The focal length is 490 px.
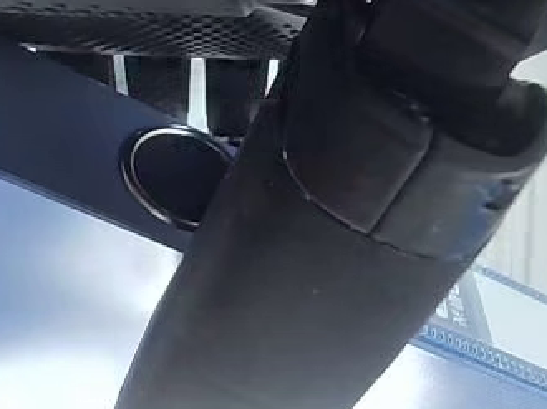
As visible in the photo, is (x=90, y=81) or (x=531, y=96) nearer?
(x=531, y=96)

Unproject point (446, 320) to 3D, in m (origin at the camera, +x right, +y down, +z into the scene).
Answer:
(0.040, 0.027, 0.118)

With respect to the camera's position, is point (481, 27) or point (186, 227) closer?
point (481, 27)

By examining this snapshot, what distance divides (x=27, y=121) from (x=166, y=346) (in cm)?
5.0

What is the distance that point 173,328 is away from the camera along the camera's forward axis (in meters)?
0.070

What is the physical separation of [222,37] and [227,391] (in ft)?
0.189

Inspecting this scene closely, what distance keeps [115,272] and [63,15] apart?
47 millimetres

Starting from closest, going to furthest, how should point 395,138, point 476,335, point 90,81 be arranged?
point 395,138 → point 90,81 → point 476,335

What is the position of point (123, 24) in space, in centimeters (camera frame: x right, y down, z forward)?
(-2.6, -3.1, 8.3)

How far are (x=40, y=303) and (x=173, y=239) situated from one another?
0.142 feet

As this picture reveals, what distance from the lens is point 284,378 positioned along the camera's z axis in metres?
0.073

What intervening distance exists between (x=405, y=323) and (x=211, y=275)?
27 mm

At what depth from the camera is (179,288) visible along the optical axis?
6.9 centimetres

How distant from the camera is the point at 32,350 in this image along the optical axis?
0.125m

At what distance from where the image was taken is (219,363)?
7.0cm

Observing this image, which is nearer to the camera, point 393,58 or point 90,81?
point 393,58

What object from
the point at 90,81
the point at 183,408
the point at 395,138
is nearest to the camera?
the point at 395,138

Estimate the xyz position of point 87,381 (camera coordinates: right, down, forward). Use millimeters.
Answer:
(-51, 48, 132)

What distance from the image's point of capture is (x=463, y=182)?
5.6cm

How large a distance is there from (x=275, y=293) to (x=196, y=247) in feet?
0.043

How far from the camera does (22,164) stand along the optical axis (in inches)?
3.37

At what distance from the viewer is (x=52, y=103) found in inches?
3.61

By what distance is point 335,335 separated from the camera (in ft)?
0.224
